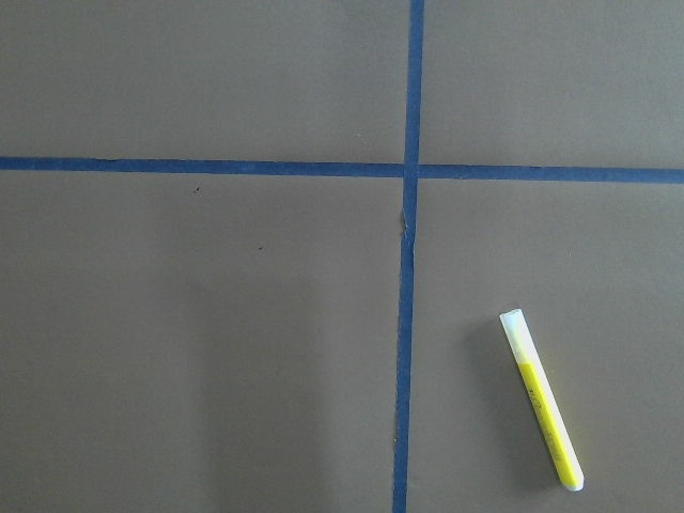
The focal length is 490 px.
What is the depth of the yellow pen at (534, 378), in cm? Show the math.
True size ≈ 13.3 cm
Opposite edges: (509, 312), (576, 489)
Size in pixels = √((576 - 509)² + (489 - 312)²) = 189 px
Depth = focal length × true size / size in pixels = 490 × 13.3 / 189 = 34.5 cm
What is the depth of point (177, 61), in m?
0.370
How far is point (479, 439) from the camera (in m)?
0.361
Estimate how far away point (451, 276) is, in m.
0.361
